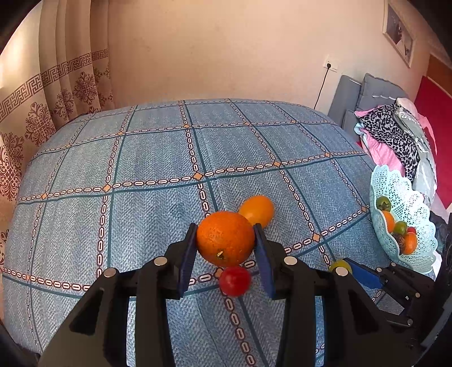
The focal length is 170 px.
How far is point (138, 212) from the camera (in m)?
0.18
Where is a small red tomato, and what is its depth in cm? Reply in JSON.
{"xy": [234, 282], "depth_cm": 13.0}
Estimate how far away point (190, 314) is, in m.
0.12
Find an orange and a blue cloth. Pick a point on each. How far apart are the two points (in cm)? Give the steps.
Orange: pixel (225, 235), depth ≈ 9.8 cm
Blue cloth: pixel (118, 185), depth ≈ 19.5 cm
Offset across the image ≈ 14.0 cm
Depth offset = 19.5 - 9.8 = 9.7 cm
Total distance = √(offset across the image² + depth offset²) = √(14.0² + 9.7²) = 17.0 cm
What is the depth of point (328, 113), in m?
1.28
